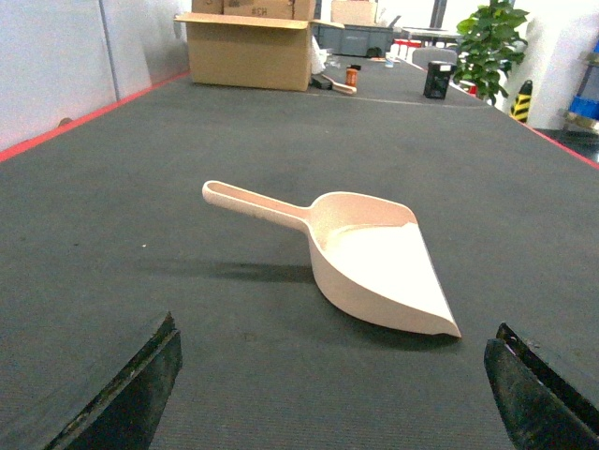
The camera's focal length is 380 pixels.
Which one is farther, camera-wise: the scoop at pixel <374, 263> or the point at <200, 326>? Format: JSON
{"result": "scoop at pixel <374, 263>"}
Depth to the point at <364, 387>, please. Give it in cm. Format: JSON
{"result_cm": 32.6}
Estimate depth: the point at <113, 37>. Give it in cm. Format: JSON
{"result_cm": 111.4}
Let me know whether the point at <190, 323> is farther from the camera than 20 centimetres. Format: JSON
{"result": true}
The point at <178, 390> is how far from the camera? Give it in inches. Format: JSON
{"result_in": 12.2}
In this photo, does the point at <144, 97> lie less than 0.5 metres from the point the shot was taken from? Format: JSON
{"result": false}
